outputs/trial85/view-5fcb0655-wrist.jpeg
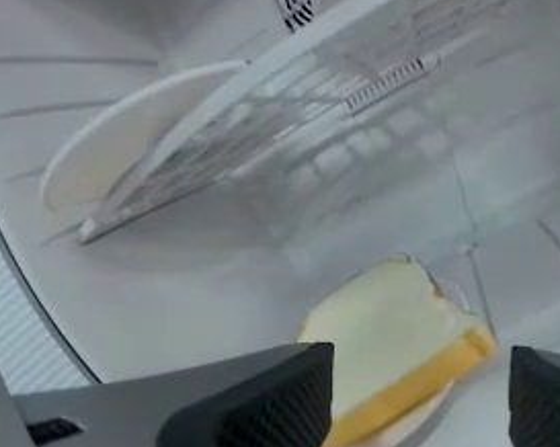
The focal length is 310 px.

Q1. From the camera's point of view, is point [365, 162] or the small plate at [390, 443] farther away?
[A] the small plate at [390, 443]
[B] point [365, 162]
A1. B

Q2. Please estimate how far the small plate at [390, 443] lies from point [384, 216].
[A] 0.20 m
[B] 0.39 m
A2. A

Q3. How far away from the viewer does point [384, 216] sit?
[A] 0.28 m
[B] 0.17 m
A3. A

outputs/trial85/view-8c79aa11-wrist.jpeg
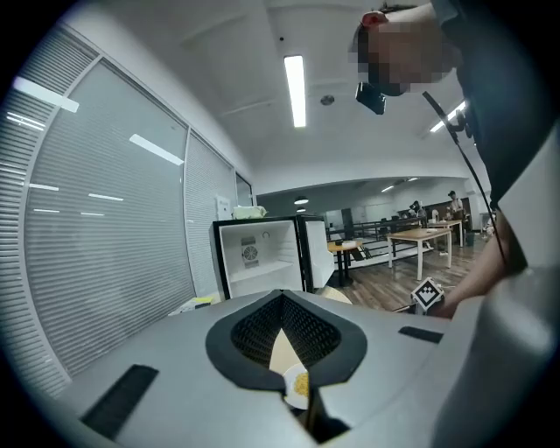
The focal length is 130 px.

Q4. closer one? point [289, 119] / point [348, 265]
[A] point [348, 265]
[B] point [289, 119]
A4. B

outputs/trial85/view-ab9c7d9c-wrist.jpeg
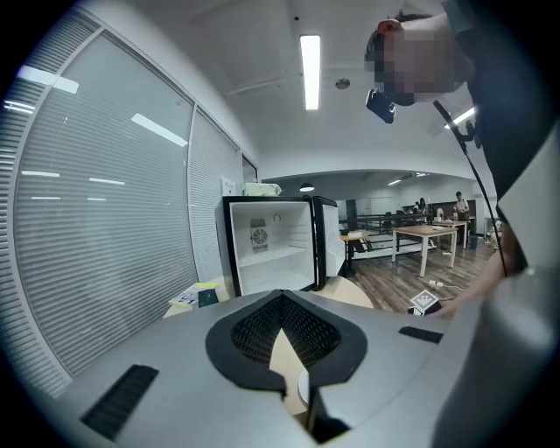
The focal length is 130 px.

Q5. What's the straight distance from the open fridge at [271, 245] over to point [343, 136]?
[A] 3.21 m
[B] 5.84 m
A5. A

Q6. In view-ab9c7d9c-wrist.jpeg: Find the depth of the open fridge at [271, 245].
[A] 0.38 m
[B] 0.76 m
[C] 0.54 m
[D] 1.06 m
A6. B

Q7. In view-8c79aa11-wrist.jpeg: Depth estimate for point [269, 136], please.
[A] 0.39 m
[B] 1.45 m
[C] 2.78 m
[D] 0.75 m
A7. C

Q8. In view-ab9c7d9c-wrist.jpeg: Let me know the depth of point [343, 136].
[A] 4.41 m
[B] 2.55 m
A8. B

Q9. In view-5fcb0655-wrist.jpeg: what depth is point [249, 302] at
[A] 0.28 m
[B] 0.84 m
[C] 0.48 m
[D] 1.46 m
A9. A

